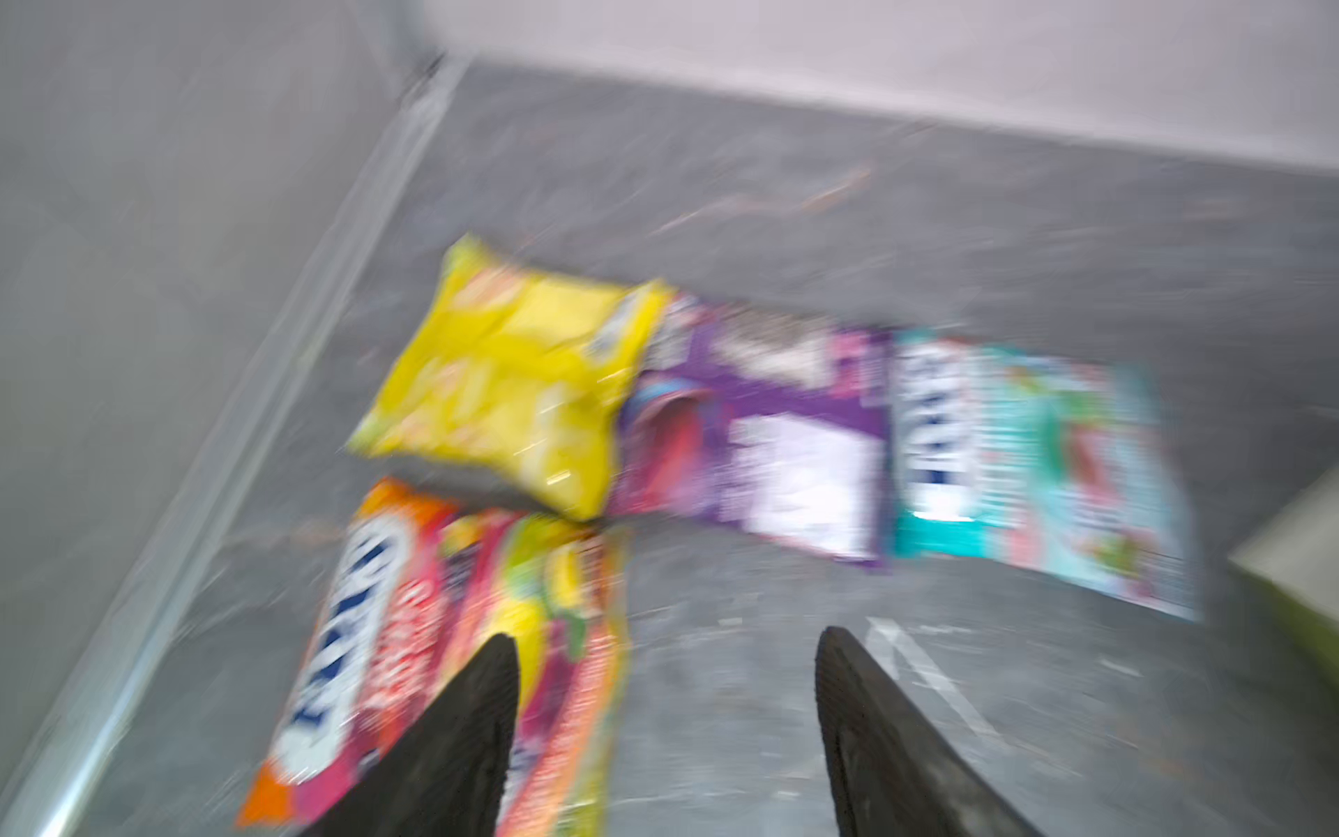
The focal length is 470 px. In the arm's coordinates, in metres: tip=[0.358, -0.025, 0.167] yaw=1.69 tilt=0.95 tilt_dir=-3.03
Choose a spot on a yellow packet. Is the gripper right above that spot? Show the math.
Yellow packet: pixel (508, 384)
Spot straight below the gripper: (660, 665)
Offset right in the image ≈ -0.075 m
Offset up in the image ≈ 0.116 m
Image right, in the arm's axes = (cos(yaw), sin(yaw)) = (cos(1.69), sin(1.69)) = (-0.119, 0.993)
Image up, in the arm's axes = (-sin(yaw), cos(yaw)) = (-0.993, -0.119)
Move = offset right · image right + offset up · image up = -0.075 · (-0.119, 0.993) + 0.116 · (-0.993, -0.119) = (-0.106, -0.088) m
Target = tip + move = (0.358, -0.025) + (-0.106, -0.088) = (0.252, -0.113) m
Length of the move = √((-0.106)² + (-0.088)²) = 0.138 m
Lined up (within 0.02 m)? 0.138 ≥ 0.02, so no
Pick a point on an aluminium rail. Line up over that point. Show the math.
Aluminium rail: pixel (217, 448)
Spot straight below the gripper: (660, 665)
Offset right in the image ≈ -0.301 m
Offset up in the image ≈ 0.124 m
Image right, in the arm's axes = (cos(yaw), sin(yaw)) = (cos(1.69), sin(1.69)) = (-0.119, 0.993)
Image up, in the arm's axes = (-sin(yaw), cos(yaw)) = (-0.993, -0.119)
Move = offset right · image right + offset up · image up = -0.301 · (-0.119, 0.993) + 0.124 · (-0.993, -0.119) = (-0.087, -0.314) m
Target = tip + move = (0.358, -0.025) + (-0.087, -0.314) = (0.271, -0.339) m
Length of the move = √((-0.087)² + (-0.314)²) = 0.326 m
Already lined up (within 0.02 m)? 0.326 ≥ 0.02, so no
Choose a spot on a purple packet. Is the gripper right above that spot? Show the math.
Purple packet: pixel (754, 434)
Spot straight below the gripper: (660, 665)
Offset right in the image ≈ 0.048 m
Offset up in the image ≈ 0.098 m
Image right, in the arm's axes = (cos(yaw), sin(yaw)) = (cos(1.69), sin(1.69)) = (-0.119, 0.993)
Image up, in the arm's axes = (-sin(yaw), cos(yaw)) = (-0.993, -0.119)
Move = offset right · image right + offset up · image up = 0.048 · (-0.119, 0.993) + 0.098 · (-0.993, -0.119) = (-0.103, 0.036) m
Target = tip + move = (0.358, -0.025) + (-0.103, 0.036) = (0.255, 0.011) m
Length of the move = √((-0.103)² + 0.036²) = 0.109 m
Lined up (within 0.02 m)? 0.109 ≥ 0.02, so no
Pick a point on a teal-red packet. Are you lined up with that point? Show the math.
Teal-red packet: pixel (1036, 464)
Spot straight below the gripper: (660, 665)
Offset right in the image ≈ 0.191 m
Offset up in the image ≈ 0.082 m
Image right, in the arm's axes = (cos(yaw), sin(yaw)) = (cos(1.69), sin(1.69)) = (-0.119, 0.993)
Image up, in the arm's axes = (-sin(yaw), cos(yaw)) = (-0.993, -0.119)
Move = offset right · image right + offset up · image up = 0.191 · (-0.119, 0.993) + 0.082 · (-0.993, -0.119) = (-0.104, 0.180) m
Target = tip + move = (0.358, -0.025) + (-0.104, 0.180) = (0.254, 0.155) m
Length of the move = √((-0.104)² + 0.180²) = 0.208 m
Lined up (within 0.02 m)? 0.208 ≥ 0.02, so no
